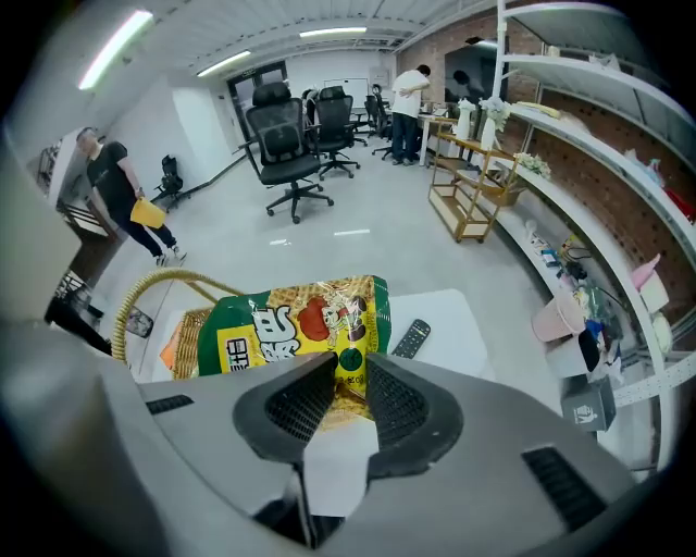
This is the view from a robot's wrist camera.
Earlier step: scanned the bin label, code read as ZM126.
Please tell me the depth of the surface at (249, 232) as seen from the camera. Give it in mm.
~1397 millimeters
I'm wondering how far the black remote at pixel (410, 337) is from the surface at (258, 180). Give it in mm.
~3047 millimeters
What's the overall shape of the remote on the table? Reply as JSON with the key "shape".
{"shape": "elongated rectangle with rounded ends"}
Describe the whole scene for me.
A gripper is in the foreground at a white table, with a snack bag between its jaws. Behind it is a bright office with a shiny pale floor, office chairs and two people standing. Cluttered white shelves run along the right side.
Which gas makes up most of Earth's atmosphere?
Nitrogen
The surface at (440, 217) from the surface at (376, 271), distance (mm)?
~850 millimeters
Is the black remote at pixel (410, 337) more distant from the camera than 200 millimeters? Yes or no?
yes
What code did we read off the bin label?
The bin label code was ZM126.
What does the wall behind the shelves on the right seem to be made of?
Brick
